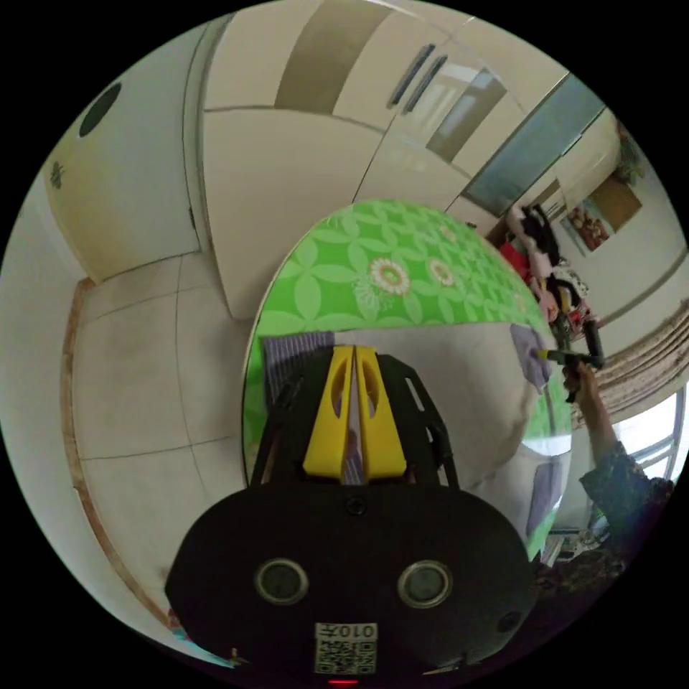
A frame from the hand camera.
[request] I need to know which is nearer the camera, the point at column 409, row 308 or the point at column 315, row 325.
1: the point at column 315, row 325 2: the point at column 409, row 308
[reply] 1
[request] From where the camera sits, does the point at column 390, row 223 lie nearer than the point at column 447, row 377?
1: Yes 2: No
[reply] 2
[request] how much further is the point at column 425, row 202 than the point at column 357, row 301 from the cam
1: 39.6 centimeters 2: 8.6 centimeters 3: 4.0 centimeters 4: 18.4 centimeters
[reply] 1
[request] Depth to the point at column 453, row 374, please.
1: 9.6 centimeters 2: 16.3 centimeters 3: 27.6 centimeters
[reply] 3
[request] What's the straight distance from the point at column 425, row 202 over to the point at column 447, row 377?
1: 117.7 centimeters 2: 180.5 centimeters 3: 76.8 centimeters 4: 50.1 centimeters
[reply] 3
